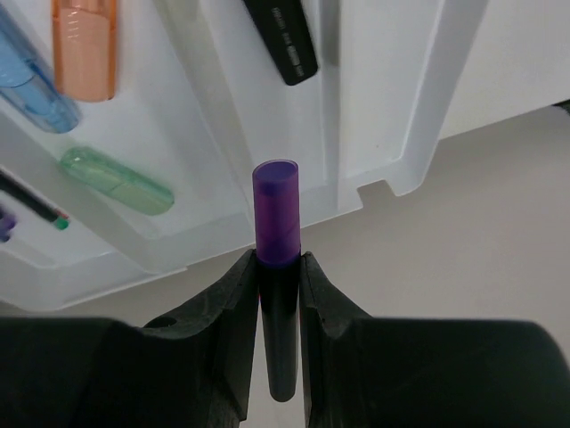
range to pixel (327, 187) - 0.33 m
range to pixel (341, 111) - 0.25 m
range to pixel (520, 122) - 0.42 m
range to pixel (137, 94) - 0.20 m
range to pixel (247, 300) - 0.09 m
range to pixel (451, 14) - 0.21 m
